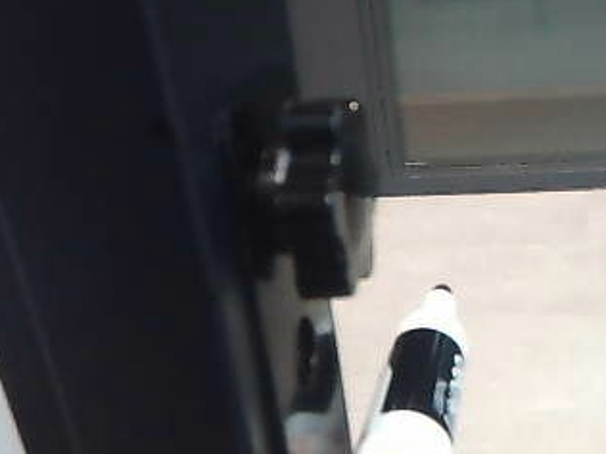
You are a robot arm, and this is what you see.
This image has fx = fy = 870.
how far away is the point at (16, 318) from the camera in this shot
Roughly 3.8 inches.
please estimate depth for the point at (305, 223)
Roughly 3.6 inches.
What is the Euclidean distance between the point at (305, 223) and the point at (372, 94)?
Roughly 80.6 inches.
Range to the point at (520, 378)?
Roughly 58.4 inches.
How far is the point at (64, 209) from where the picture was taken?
Roughly 3.5 inches.
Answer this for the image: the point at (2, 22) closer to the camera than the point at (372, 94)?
Yes.
